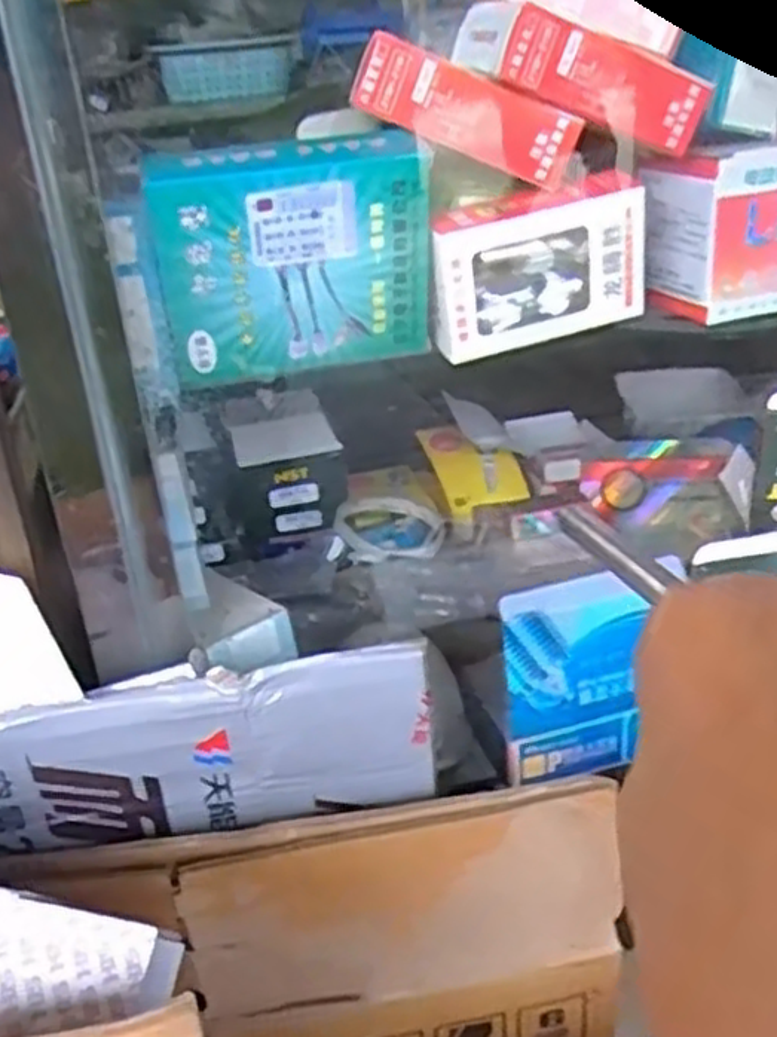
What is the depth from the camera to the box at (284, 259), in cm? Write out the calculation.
Edges: (149, 254), (430, 254)
Real size across the line of sight ≈ 14.1 cm
Size in the image = 430 − 149 = 281 px
Focal length ≈ 970 px
Distance from the camera = focal length × real size ÷ size in the image = 970 × 14.1 ÷ 281 = 48.7 cm
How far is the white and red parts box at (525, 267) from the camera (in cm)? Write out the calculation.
Edges: (431, 293), (645, 238)
Real size across the line of sight ≈ 11.6 cm
Size in the image = √((645 − 431)² + (293 − 238)²) = 221 px
Distance from the camera = focal length × real size ÷ size in the image = 970 × 11.6 ÷ 221 = 50.9 cm
